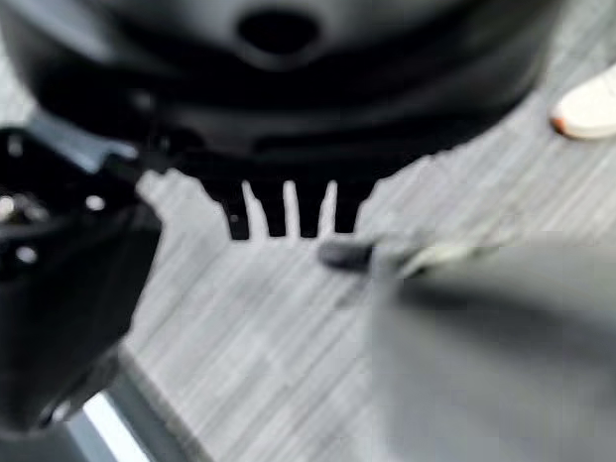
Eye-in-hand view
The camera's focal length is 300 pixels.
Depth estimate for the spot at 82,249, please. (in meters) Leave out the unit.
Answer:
0.055
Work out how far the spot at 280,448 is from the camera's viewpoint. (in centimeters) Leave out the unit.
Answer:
58.3
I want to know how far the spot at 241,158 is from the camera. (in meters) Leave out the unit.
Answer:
0.064
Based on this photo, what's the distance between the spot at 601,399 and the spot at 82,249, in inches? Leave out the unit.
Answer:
6.7
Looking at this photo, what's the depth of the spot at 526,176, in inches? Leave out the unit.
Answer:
22.1
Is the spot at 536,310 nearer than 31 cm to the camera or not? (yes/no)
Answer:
yes
